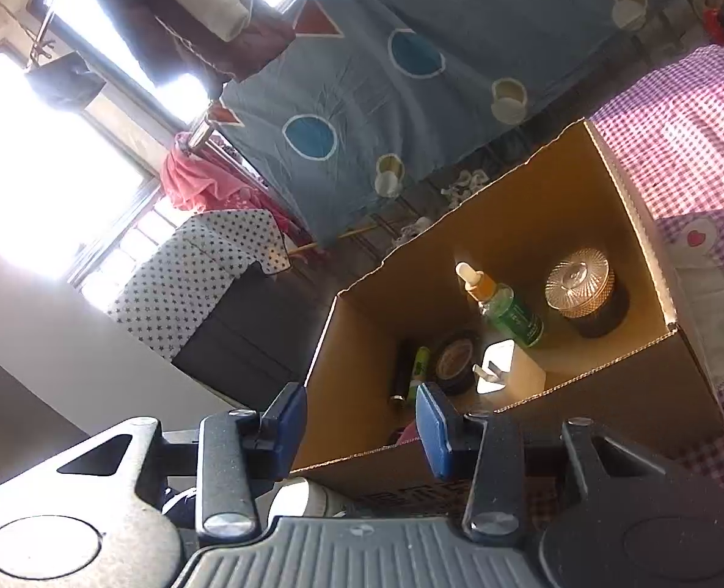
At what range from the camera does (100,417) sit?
0.837 meters

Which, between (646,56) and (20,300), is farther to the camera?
(646,56)

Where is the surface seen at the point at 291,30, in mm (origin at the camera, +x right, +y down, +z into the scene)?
(-217, -809, 1228)

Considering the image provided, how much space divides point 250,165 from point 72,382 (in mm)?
1198

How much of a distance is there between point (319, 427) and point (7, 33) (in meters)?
2.657

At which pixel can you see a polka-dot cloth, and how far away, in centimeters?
[201,283], 121.7 centimeters

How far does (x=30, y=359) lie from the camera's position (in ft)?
2.536

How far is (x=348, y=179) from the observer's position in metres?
1.718

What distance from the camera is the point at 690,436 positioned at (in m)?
0.179

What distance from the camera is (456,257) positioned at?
38.9 centimetres

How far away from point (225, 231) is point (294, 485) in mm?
1152

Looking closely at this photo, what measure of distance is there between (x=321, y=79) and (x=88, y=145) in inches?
46.43

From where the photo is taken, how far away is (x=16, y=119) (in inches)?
60.67

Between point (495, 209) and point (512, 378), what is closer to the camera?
point (512, 378)

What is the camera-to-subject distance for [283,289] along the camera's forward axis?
1442mm

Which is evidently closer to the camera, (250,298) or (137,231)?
(250,298)

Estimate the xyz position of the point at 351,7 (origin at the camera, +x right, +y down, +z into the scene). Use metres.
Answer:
(-0.034, -0.926, 1.270)

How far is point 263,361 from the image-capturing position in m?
1.283
